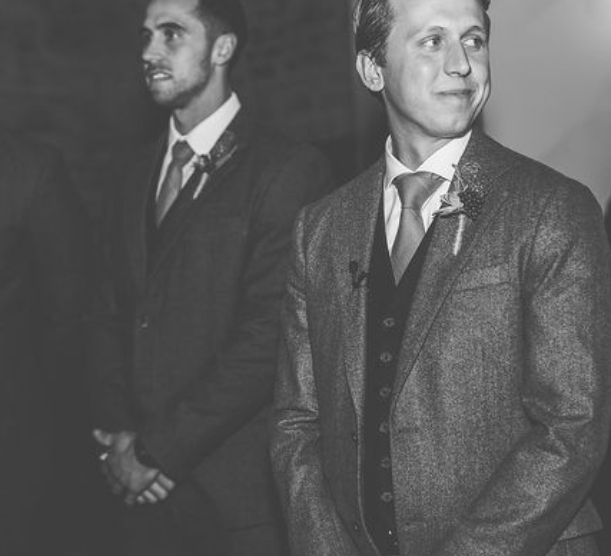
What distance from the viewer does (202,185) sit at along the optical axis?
2.94 meters

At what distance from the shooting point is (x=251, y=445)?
2.84 metres

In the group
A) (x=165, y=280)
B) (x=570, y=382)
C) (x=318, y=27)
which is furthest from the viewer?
(x=318, y=27)

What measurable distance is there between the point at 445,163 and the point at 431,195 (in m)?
0.05

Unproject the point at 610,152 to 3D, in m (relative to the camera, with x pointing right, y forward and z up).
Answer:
(1.49, 6.75, 0.62)

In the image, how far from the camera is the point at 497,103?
638 centimetres

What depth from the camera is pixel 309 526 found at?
202 cm

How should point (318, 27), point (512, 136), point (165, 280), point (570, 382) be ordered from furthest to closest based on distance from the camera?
point (318, 27)
point (512, 136)
point (165, 280)
point (570, 382)

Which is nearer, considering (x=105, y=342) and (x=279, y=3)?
(x=105, y=342)

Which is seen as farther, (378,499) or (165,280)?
(165,280)

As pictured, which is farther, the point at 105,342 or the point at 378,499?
the point at 105,342

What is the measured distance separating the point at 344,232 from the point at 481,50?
341mm

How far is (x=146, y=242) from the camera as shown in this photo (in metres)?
2.96

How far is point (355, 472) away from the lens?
2.01 metres

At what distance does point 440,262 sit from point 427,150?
0.20m

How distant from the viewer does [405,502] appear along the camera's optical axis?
191 cm

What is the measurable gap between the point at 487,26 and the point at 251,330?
97 centimetres

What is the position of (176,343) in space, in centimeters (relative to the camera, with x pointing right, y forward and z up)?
(-27, 285, -14)

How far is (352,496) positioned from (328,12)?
25.1 ft

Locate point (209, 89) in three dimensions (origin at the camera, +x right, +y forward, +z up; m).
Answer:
(-0.21, 2.99, 0.42)

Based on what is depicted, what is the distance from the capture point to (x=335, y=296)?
206 cm

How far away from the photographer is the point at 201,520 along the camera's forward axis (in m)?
2.84

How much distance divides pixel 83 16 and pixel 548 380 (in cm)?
837
